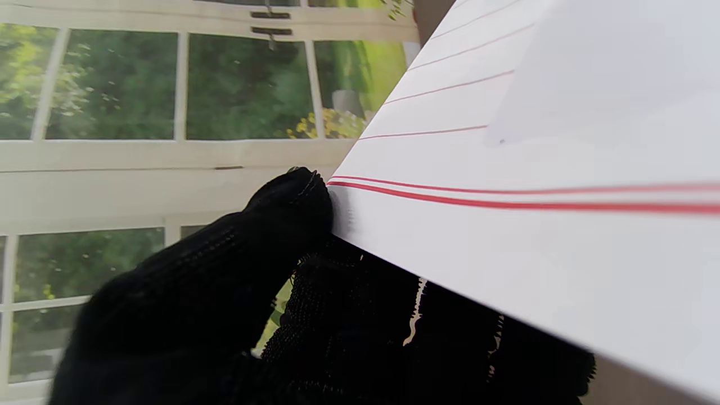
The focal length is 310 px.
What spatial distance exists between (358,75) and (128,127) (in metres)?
0.368

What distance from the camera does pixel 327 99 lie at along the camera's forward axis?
518 millimetres

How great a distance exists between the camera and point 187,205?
17.13 inches

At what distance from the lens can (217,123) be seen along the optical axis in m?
0.471

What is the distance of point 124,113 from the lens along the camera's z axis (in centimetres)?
44.2

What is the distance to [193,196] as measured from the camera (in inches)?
17.32

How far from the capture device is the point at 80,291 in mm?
376

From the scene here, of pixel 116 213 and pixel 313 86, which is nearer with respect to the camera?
pixel 116 213

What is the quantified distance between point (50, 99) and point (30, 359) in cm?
33.9

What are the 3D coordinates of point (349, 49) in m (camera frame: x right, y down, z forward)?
(-0.004, -0.296, 0.549)

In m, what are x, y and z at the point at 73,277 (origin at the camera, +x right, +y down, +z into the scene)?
(-0.347, 0.078, 0.379)

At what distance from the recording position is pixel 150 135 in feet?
1.457

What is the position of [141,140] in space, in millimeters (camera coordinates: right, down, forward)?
(-302, -107, 440)

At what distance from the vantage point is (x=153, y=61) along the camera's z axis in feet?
1.538

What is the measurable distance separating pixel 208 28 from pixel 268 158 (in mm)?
245

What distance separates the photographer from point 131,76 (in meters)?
0.456

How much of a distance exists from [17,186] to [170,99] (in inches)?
8.69

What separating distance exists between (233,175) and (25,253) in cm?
26.6

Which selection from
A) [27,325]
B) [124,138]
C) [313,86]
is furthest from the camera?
[313,86]

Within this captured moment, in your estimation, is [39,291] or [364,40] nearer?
[39,291]

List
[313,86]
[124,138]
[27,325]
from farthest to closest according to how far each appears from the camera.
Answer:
[313,86] → [124,138] → [27,325]

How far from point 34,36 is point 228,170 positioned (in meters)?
0.332

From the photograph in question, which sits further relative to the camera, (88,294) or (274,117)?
(274,117)
